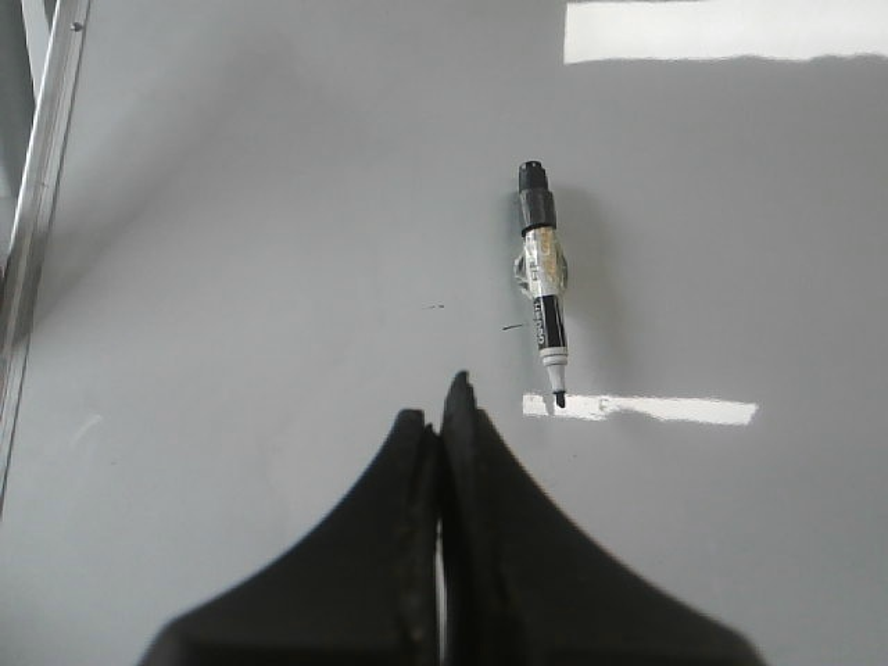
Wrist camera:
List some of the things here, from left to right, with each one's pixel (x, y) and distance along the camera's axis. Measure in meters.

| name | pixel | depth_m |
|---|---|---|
| metal rail | [35, 207] | 0.401 |
| black and white marker | [544, 264] | 0.366 |
| white tape strip | [705, 411] | 0.373 |

